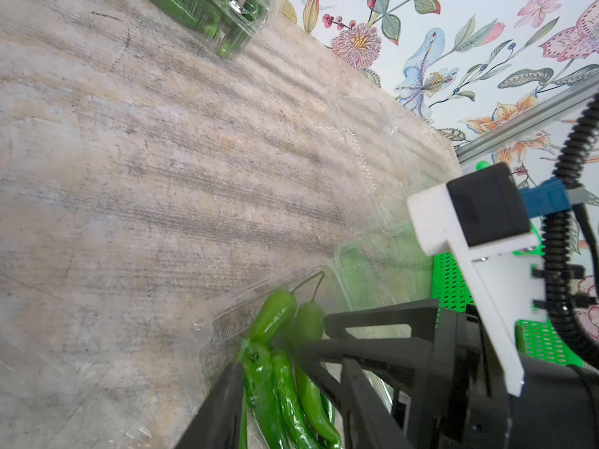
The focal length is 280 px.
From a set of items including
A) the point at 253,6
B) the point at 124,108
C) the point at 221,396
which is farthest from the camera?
the point at 253,6

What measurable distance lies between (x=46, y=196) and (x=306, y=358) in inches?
7.13

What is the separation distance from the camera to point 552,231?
0.407 feet

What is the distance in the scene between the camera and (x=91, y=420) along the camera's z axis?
0.15 m

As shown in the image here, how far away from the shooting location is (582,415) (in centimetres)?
11.6

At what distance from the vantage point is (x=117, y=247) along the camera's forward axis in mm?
184

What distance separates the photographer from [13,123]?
16.9 centimetres

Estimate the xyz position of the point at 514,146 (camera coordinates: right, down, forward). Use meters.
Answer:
(0.535, -0.183, 0.706)

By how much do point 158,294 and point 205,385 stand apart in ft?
0.22

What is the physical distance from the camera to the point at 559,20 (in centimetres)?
47.1

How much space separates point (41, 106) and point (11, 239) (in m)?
0.09

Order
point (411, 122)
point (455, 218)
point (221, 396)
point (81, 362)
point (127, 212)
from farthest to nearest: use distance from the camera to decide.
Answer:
1. point (411, 122)
2. point (127, 212)
3. point (81, 362)
4. point (455, 218)
5. point (221, 396)

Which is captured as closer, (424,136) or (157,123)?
(157,123)

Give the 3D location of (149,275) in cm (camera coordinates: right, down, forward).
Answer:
(-10.3, 3.3, 19.0)

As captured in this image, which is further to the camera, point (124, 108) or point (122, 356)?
point (124, 108)

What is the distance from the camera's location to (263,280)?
0.807ft

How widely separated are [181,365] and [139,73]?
22.2cm

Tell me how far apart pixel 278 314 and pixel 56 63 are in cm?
22.8

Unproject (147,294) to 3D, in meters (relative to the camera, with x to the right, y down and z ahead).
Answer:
(-0.102, 0.044, 0.186)

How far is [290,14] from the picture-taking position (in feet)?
1.37

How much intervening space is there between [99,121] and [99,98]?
0.066 feet

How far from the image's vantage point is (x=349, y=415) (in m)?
0.09

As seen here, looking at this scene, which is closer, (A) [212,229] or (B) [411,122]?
(A) [212,229]
